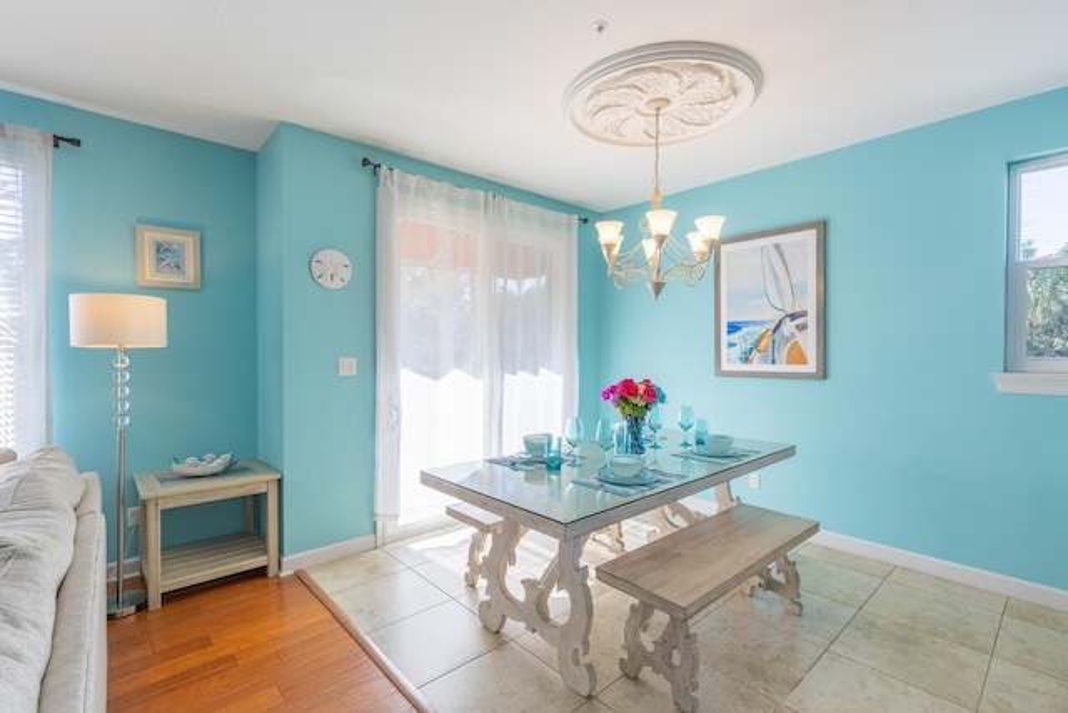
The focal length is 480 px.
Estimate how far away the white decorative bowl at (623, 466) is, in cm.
192.7
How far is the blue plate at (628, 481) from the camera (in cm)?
195.4
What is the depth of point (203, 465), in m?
2.602
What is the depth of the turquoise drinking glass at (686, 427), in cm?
263.3
